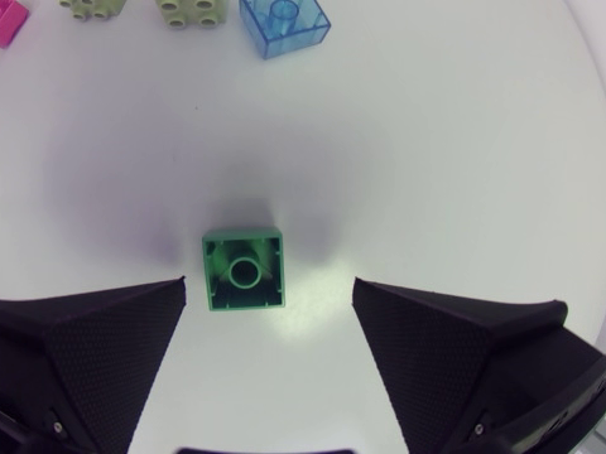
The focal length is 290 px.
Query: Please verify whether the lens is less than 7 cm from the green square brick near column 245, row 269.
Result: no
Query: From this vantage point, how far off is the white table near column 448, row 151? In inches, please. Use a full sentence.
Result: The camera sees the white table near column 448, row 151 at a depth of 5.8 in.
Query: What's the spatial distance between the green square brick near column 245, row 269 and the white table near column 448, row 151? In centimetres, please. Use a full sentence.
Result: The distance of the green square brick near column 245, row 269 from the white table near column 448, row 151 is about 12.7 cm.
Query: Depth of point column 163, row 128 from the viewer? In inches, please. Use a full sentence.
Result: Point column 163, row 128 has a depth from the camera of 4.6 in.
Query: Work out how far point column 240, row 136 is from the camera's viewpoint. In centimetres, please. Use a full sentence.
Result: In this image, the depth of point column 240, row 136 is roughly 12.4 cm.
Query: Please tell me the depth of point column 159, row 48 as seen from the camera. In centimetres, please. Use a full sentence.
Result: Seen from the camera, point column 159, row 48 lies at a depth of 10.9 cm.
